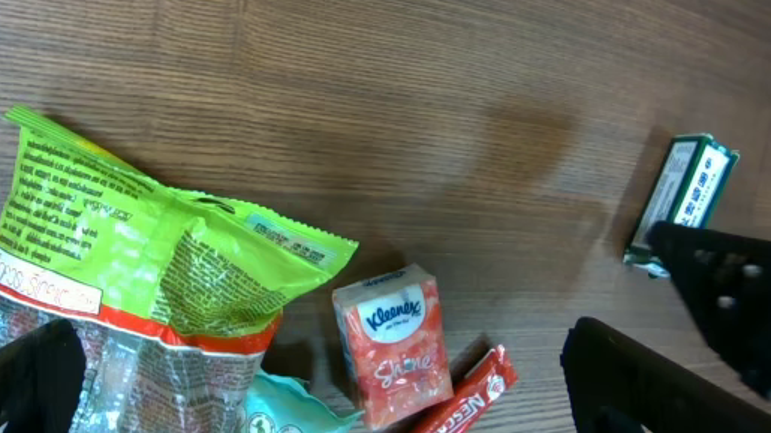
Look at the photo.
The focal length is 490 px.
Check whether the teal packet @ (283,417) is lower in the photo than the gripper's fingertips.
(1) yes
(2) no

(1)

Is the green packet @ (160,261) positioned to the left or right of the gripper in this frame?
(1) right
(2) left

(2)

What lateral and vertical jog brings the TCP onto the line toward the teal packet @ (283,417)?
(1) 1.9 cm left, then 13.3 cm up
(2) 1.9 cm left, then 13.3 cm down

(2)

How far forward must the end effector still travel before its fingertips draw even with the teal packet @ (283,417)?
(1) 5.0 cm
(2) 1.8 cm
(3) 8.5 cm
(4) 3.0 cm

(3)

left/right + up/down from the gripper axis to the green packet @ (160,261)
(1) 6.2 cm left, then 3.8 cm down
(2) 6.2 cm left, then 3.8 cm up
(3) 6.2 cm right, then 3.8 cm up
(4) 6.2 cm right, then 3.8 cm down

(1)

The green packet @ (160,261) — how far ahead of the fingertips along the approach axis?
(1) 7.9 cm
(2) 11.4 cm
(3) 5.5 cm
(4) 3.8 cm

(1)

